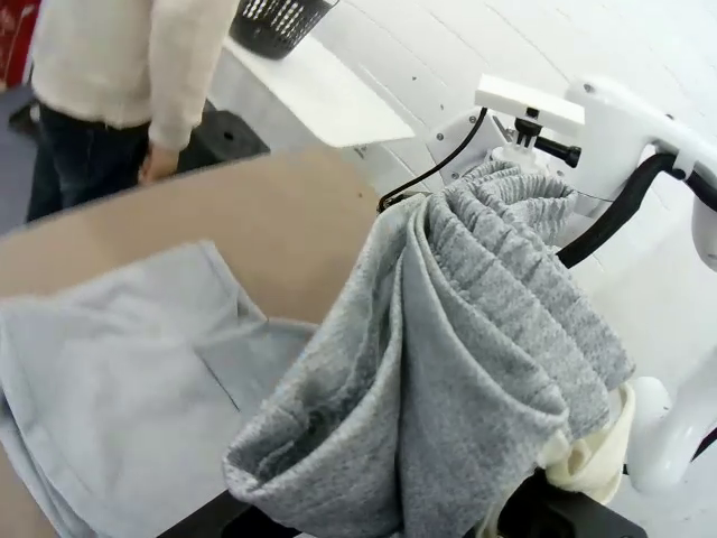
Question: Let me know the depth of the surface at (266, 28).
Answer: 83.9 centimetres

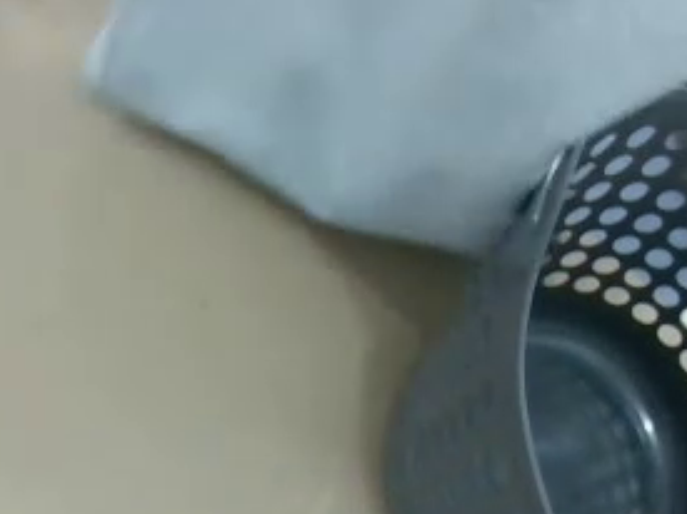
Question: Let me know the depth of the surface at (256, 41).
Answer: 42.5 centimetres

